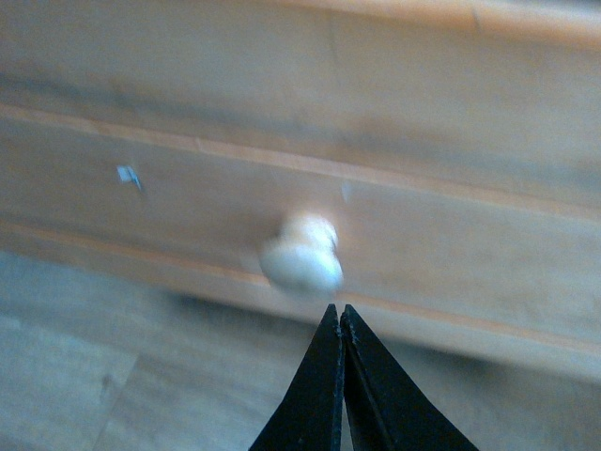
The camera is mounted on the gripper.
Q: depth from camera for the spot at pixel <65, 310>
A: 18 in.
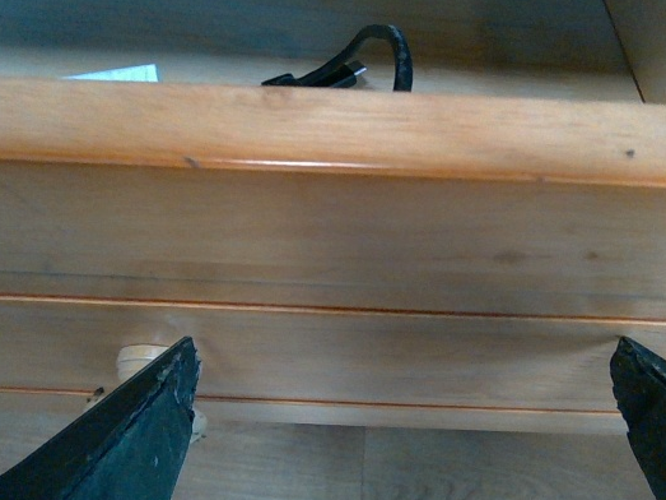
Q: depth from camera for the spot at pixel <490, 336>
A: 4 in.
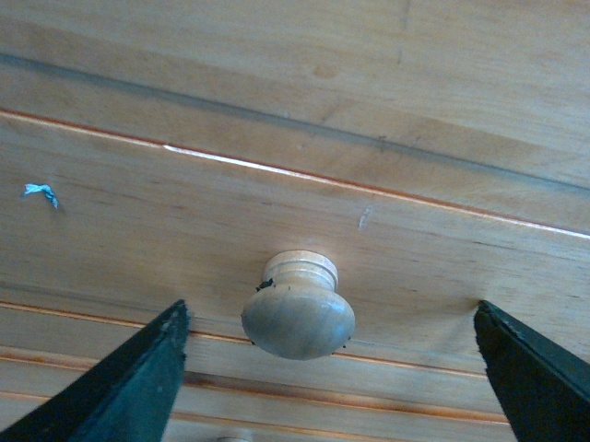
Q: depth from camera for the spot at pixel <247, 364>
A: 5 in.
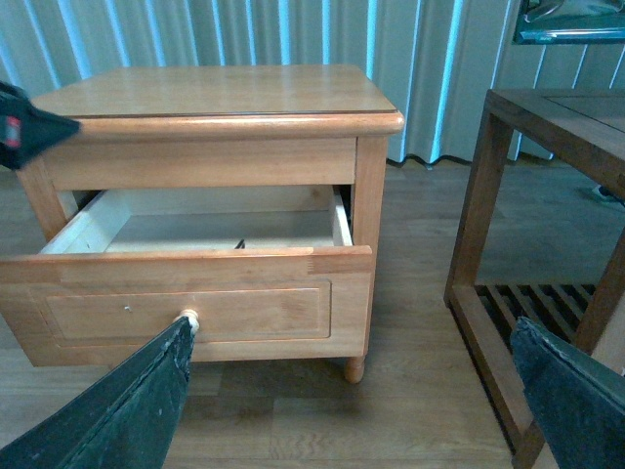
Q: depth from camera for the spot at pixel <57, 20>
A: 50 in.
